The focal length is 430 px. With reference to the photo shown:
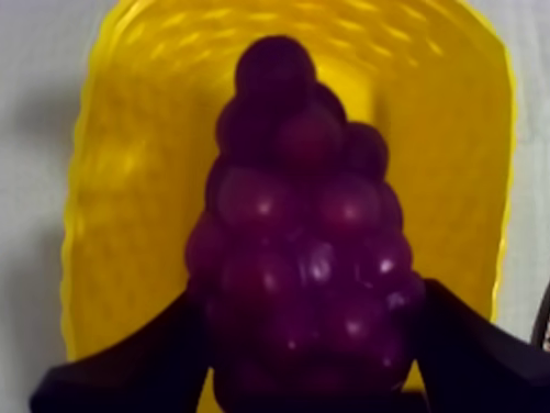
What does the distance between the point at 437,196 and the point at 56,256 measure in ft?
0.858

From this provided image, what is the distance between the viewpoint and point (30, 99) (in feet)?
0.929

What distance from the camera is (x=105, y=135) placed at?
0.191 metres

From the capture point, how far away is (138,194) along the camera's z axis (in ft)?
0.757

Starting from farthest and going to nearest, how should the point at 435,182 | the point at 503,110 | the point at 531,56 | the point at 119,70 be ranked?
1. the point at 531,56
2. the point at 435,182
3. the point at 119,70
4. the point at 503,110

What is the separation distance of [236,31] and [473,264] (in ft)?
0.600

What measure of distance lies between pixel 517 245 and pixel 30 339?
1.250 ft

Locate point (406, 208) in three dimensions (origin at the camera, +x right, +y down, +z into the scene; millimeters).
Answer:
(79, 1, 247)

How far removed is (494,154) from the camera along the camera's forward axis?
0.560ft

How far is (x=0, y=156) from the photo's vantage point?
28.5 cm

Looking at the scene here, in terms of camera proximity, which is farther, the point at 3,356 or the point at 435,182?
the point at 3,356

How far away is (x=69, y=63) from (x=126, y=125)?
12.6cm

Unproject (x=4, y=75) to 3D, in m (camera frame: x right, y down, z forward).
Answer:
(-0.222, -0.106, 0.284)

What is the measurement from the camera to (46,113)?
0.283m

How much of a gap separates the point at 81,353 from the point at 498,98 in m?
0.221

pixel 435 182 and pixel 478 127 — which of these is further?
pixel 435 182

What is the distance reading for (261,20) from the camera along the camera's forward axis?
0.230 m

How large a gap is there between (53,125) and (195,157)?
0.118m

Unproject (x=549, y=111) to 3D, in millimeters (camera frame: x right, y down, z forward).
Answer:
(209, -74, 271)

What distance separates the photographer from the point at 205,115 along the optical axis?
0.275m

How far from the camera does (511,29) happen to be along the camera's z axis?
271mm

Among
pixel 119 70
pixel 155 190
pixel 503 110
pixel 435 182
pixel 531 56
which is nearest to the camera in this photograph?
pixel 503 110

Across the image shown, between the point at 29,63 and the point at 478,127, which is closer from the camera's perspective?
the point at 478,127
